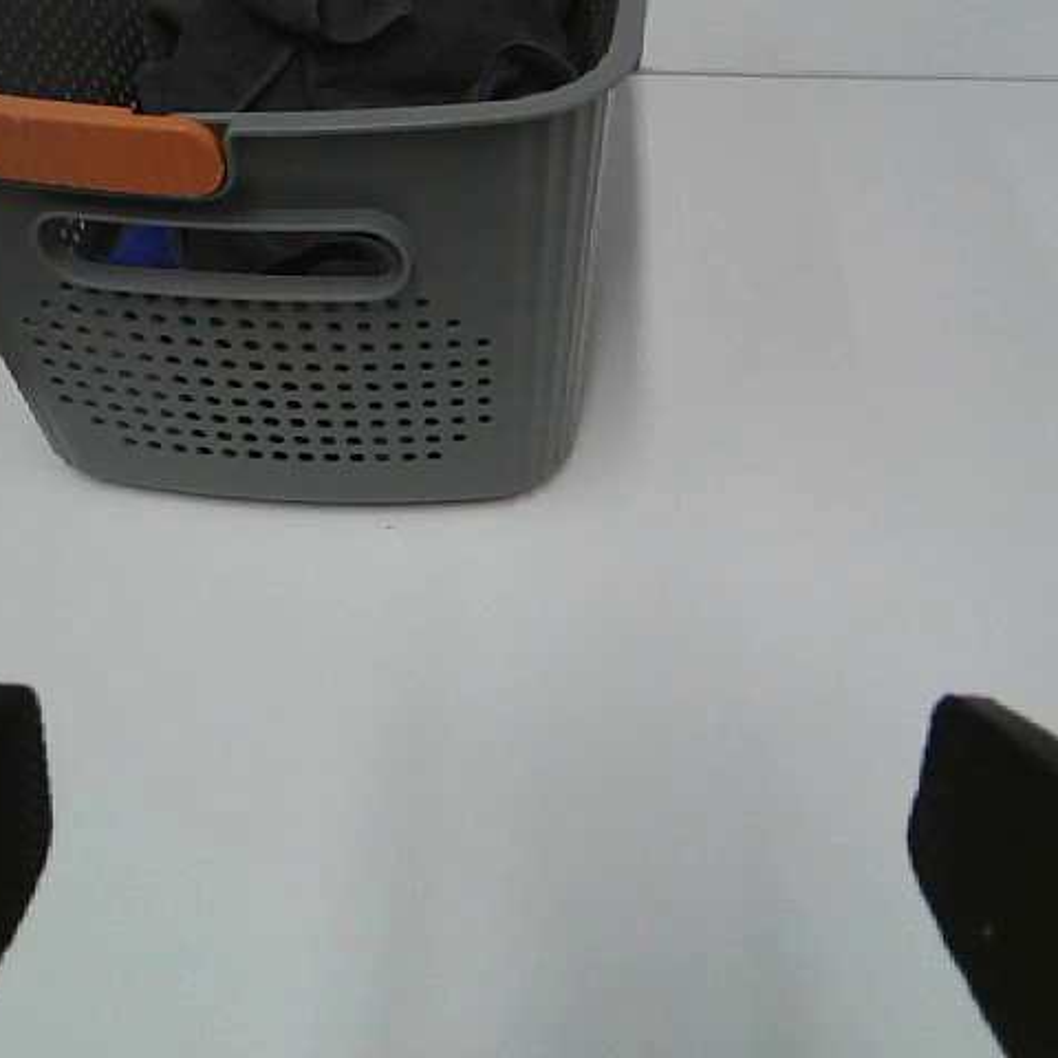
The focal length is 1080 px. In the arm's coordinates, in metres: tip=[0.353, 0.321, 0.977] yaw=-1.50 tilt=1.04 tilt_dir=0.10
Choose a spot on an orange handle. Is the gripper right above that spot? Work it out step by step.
Orange handle: pixel (14, 139)
Where the gripper would land: below the picture
Offset right in the picture ≈ -0.142 m
Offset up in the picture ≈ 0.229 m
Picture right, in the arm's axes = (cos(yaw), sin(yaw)) = (cos(-1.50), sin(-1.50)) = (0.071, -0.997)
Picture up, in the arm's axes = (-sin(yaw), cos(yaw)) = (0.997, 0.071)
Move = offset right * picture right + offset up * picture up = -0.142 * (0.071, -0.997) + 0.229 * (0.997, 0.071) = (0.218, 0.158) m
New position = tip + move = (0.353, 0.321) + (0.218, 0.158) = (0.571, 0.479) m
Distance to move = sqrt(0.218^2 + 0.158^2) = 0.269 m
Lined up (within 0.02 m)? 0.269 >= 0.02, so no
